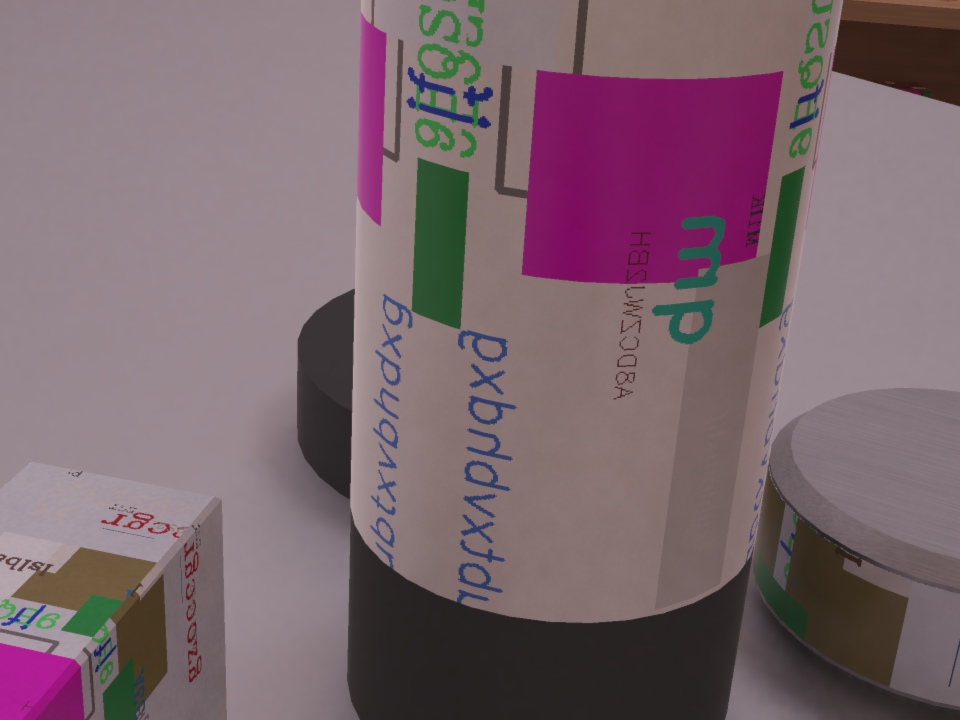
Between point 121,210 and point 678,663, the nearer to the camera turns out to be point 678,663.
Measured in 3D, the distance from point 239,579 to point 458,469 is 4.0 in.
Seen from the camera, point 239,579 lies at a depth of 12.3 in.
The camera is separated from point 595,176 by 8.1 in.
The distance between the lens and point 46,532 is 7.7 in.
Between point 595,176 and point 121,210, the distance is 13.7 in.
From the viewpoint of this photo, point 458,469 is 9.1 in away.
